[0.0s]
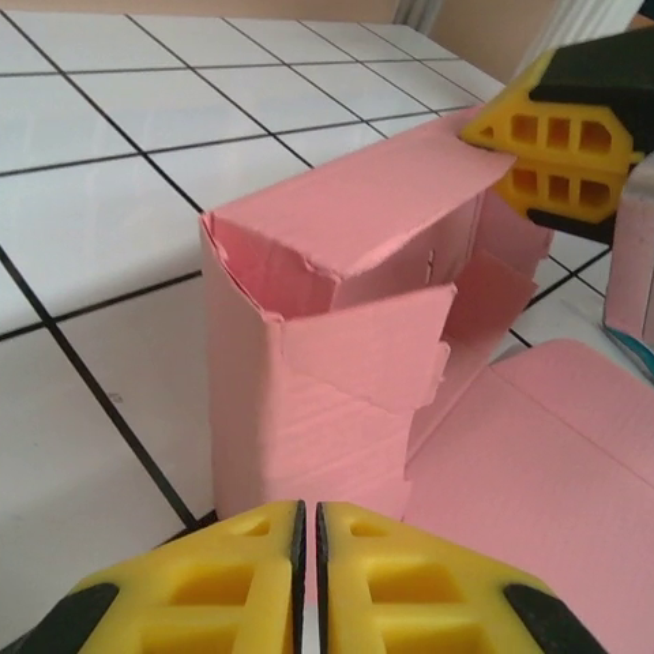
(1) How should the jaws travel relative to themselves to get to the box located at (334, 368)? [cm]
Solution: Right 0.5 centimeters, up 1.7 centimeters and forward 2.5 centimeters
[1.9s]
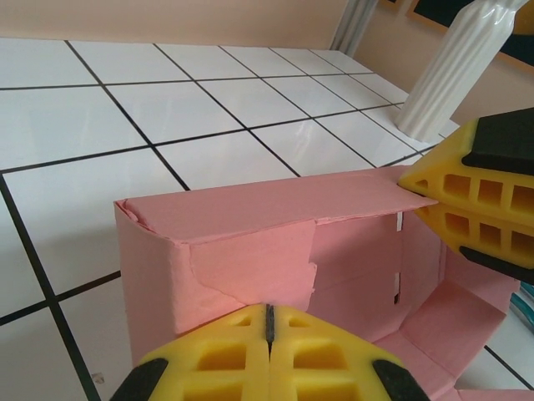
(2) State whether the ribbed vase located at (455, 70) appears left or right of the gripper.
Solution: Right
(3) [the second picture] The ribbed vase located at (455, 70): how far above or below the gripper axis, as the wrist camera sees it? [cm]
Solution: Up 4.1 centimeters
